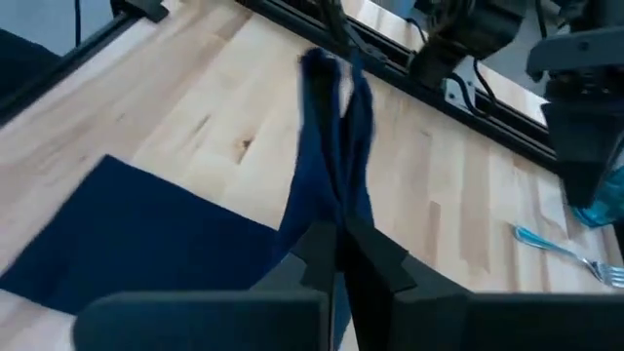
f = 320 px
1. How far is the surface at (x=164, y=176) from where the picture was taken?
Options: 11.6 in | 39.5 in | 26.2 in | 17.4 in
11.6 in
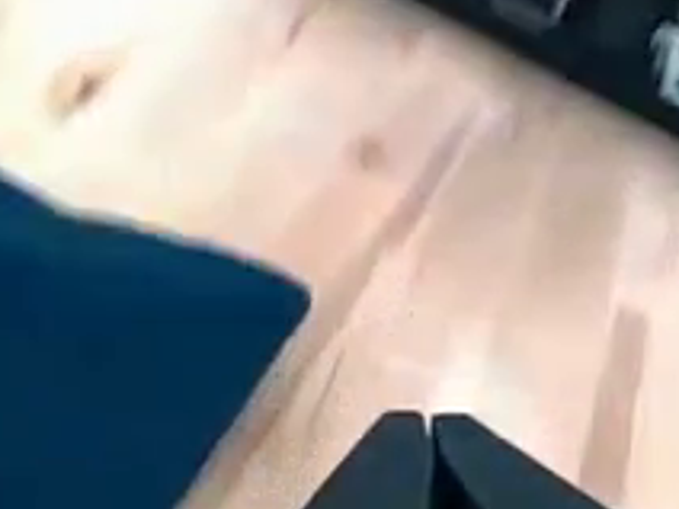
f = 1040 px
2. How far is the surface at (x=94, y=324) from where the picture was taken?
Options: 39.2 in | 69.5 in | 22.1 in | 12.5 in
12.5 in
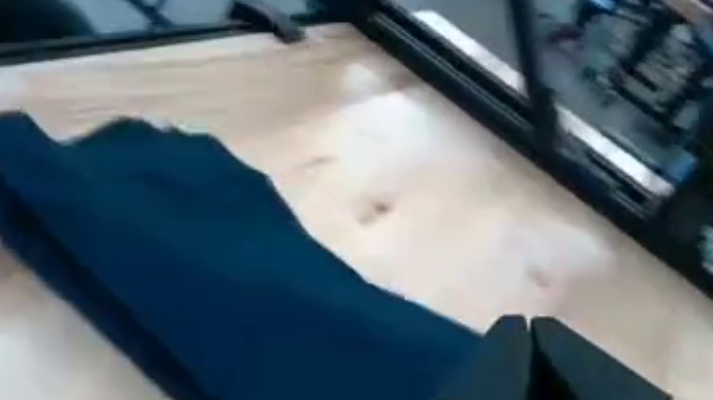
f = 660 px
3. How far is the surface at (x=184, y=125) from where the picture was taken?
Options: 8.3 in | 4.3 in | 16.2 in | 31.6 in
16.2 in
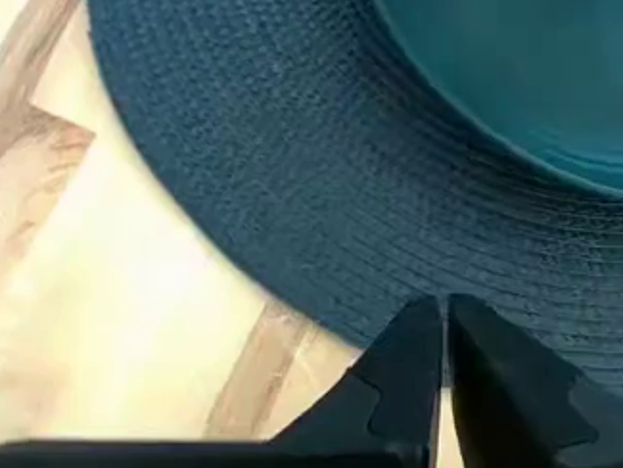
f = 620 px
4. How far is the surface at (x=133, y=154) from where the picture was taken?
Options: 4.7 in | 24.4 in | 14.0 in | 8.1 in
8.1 in
